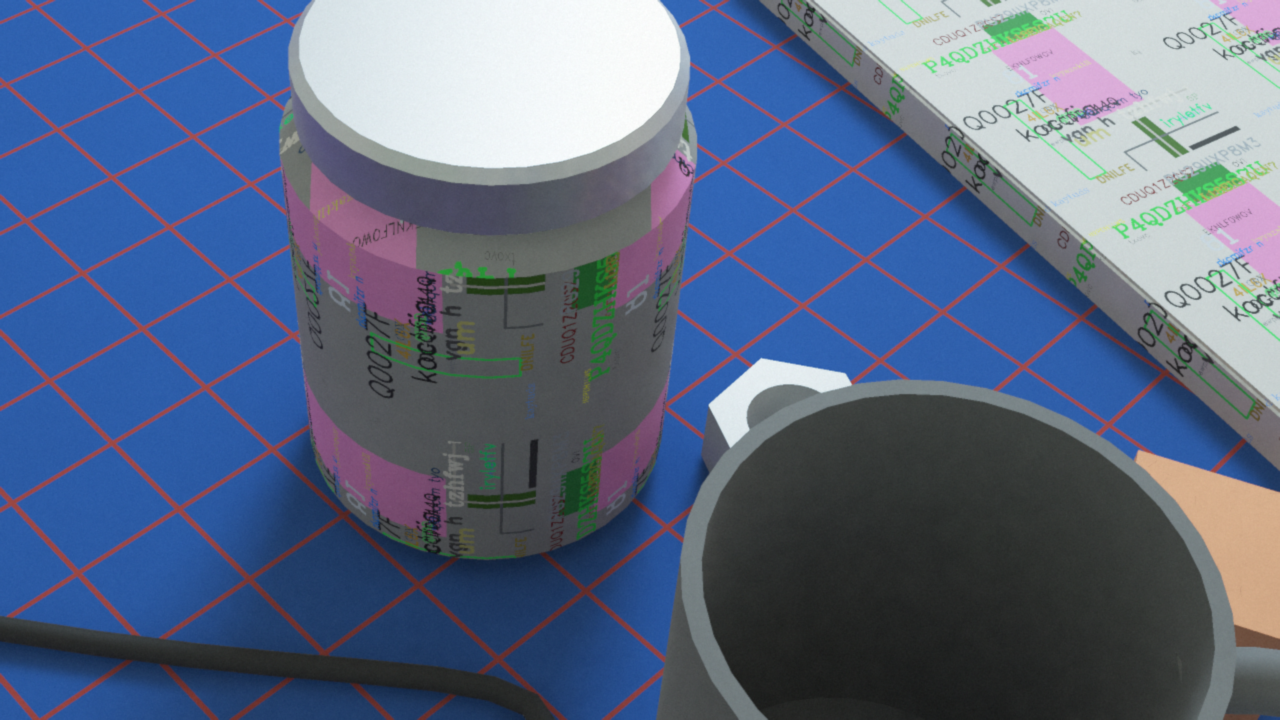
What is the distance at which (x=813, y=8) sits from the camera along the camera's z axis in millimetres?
469

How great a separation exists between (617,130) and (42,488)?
155 millimetres

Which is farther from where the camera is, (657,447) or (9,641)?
(657,447)

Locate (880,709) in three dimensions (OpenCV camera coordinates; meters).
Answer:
(0.046, 0.067, 0.327)

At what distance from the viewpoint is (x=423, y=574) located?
34.6cm

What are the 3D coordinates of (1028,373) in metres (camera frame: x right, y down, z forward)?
(0.091, 0.003, 0.397)

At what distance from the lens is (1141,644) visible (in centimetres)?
26.4

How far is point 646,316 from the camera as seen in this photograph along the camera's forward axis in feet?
1.024

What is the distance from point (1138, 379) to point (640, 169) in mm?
166

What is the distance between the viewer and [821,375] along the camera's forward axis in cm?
36.8

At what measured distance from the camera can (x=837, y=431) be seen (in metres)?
0.266

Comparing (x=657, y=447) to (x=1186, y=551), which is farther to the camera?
(x=657, y=447)

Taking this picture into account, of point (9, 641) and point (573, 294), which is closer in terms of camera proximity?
point (573, 294)

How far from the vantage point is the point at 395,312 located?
0.294 meters

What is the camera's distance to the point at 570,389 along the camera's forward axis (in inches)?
12.22

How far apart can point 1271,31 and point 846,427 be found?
0.274 m

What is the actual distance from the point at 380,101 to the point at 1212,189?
0.774 ft
